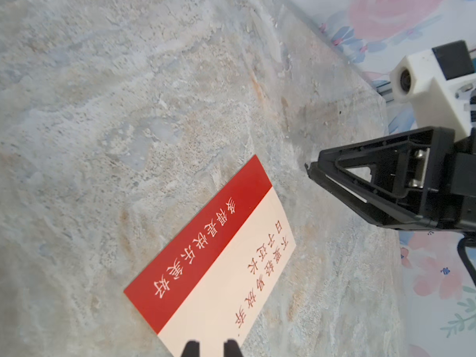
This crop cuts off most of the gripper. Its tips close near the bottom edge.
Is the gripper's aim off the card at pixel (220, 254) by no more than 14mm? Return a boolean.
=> false
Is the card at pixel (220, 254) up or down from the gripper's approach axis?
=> You'd move down.
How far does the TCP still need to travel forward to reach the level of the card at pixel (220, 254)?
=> About 8.7cm, forward only.
